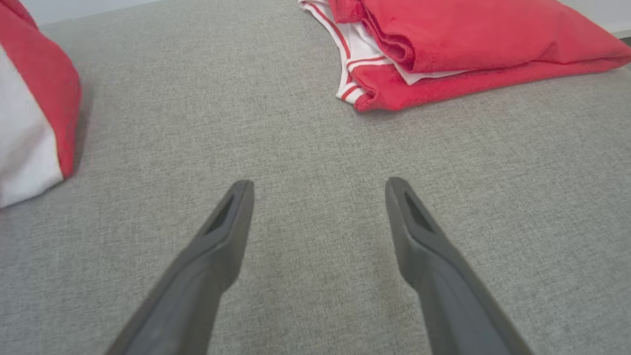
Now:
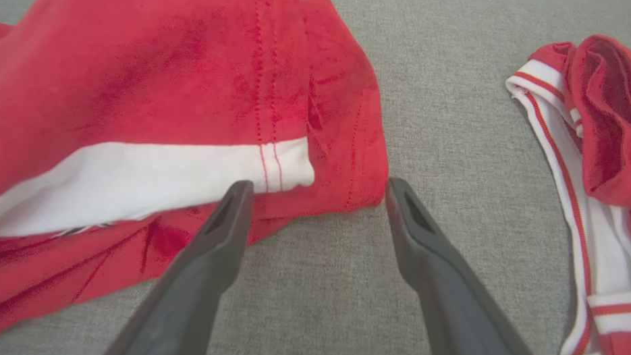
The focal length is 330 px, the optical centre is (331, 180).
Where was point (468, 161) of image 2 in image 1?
[277, 40]
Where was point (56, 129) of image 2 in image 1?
[3, 31]
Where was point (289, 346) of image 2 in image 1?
[169, 133]
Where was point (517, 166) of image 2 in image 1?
[308, 35]
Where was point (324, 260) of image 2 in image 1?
[188, 96]
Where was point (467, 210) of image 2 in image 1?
[277, 57]
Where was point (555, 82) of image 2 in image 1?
out of view
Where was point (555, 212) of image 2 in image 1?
[333, 46]
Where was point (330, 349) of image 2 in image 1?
[195, 128]
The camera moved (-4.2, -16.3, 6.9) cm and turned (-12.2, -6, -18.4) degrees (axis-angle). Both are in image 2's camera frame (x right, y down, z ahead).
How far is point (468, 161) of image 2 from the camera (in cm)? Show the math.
In image 1: (277, 40)
Lens distortion: small
Corrected for the turn = (277, 40) rotated by (12.2, 6, 18.4) degrees = (372, -57)
Parallax in y = -57 - 161 = -218 px
Pixels from centre = -57 - 180 = -237 px
Depth = (focal length · move down - pixels from centre · move ahead) / parallax = (330 · (-16.3) - (-237) · 6.9) / (-218) = (-5379 - (-1635.3)) / (-218) = -3743.7 / (-218) = 17.2 cm
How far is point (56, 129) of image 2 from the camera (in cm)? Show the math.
In image 1: (3, 31)
Lens distortion: too large to triangulate
Depth by eye ≈ 10.4 cm
